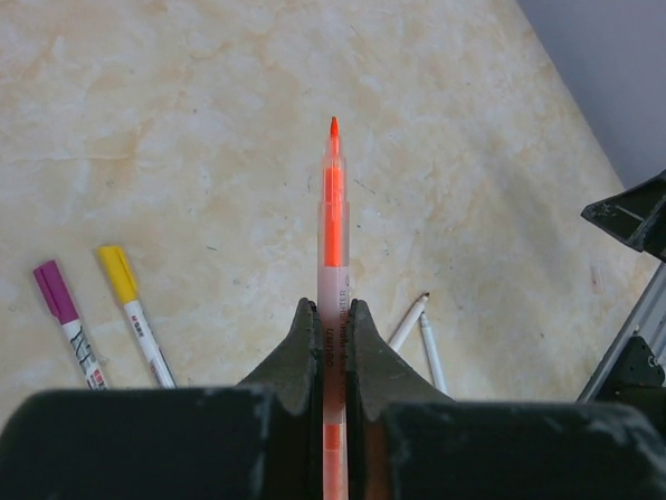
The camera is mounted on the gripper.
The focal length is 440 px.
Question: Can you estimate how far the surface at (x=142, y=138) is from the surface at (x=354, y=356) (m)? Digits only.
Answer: 0.289

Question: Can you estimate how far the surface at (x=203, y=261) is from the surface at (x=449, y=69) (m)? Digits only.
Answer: 0.347

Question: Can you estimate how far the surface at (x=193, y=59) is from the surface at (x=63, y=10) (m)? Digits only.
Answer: 0.092

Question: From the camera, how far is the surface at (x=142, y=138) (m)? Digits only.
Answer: 0.323

